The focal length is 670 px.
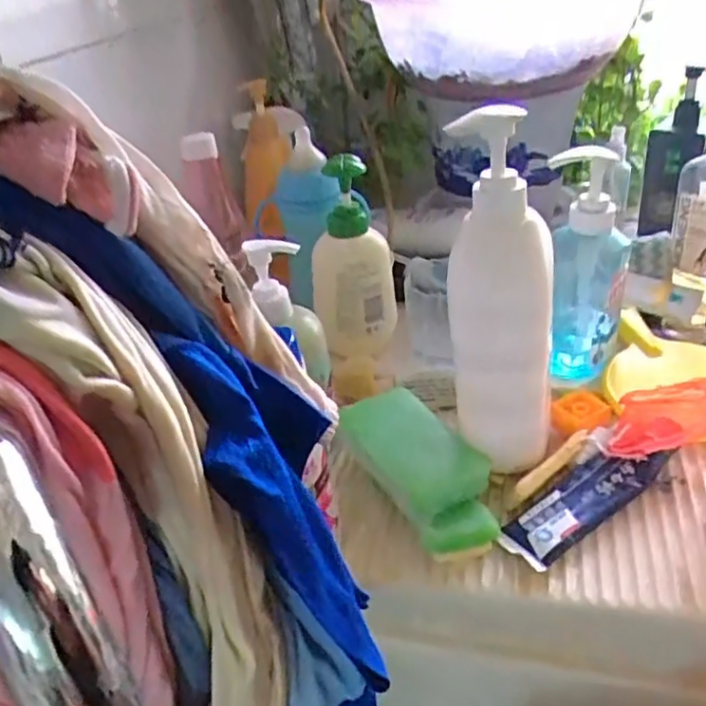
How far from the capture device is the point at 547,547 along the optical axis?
0.44m

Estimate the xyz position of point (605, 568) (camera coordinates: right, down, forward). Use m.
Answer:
(0.164, 0.140, 0.431)

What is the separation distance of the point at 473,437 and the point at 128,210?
1.194 feet

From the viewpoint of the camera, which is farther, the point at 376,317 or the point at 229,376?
the point at 376,317

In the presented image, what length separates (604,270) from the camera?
570mm

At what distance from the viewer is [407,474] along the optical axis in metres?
0.48

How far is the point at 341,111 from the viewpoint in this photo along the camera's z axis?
83.3cm

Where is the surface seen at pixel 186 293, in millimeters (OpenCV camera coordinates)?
(-59, -21, 235)

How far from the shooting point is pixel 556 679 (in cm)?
44.0

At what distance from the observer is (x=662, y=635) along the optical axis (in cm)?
40.9

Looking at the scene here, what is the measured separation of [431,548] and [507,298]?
175 mm

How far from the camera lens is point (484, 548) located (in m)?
0.45

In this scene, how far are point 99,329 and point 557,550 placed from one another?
0.35 metres

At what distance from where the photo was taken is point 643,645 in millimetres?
415

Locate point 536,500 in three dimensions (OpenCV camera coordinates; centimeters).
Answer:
(13.1, 10.5, 47.6)

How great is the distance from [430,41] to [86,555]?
575 mm

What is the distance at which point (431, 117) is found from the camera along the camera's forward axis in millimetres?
840

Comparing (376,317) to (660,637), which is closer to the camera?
(660,637)

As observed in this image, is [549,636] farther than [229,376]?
Yes

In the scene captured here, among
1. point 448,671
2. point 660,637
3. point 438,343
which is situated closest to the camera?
point 660,637

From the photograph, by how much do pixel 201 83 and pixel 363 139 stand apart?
207 millimetres

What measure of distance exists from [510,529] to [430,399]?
0.17 meters

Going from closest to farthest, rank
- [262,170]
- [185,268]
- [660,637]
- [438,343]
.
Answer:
1. [185,268]
2. [660,637]
3. [438,343]
4. [262,170]
